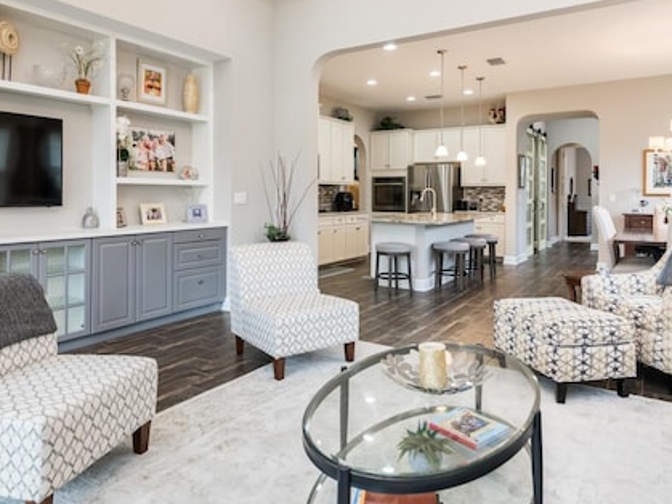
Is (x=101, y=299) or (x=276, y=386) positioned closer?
(x=276, y=386)

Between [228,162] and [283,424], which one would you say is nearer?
[283,424]

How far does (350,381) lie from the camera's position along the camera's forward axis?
2.15 m

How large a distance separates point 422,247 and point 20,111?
4.42 meters

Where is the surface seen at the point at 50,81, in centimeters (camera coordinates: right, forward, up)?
(-226, 382, 136)

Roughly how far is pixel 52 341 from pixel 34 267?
1.49 metres

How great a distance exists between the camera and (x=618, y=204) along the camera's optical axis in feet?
25.4

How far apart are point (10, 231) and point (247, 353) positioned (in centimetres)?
203

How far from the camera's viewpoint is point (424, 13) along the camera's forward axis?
415 cm

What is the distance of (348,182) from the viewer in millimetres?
9047

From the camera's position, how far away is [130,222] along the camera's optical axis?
4.63 m

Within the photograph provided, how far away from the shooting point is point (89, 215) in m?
4.15

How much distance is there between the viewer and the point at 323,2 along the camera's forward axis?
15.7ft

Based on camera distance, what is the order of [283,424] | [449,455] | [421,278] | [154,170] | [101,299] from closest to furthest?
[449,455], [283,424], [101,299], [154,170], [421,278]

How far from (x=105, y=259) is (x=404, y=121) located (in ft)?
25.0

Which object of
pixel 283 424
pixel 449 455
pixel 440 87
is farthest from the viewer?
pixel 440 87

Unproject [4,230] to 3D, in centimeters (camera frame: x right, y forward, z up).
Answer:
(-251, 373, 17)

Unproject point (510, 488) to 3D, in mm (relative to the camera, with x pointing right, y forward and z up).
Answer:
(686, 1979, -920)

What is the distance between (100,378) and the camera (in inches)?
80.6

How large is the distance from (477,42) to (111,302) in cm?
483

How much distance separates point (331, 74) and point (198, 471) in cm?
631

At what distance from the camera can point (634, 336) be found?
290 centimetres

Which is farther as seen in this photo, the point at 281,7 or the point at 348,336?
the point at 281,7
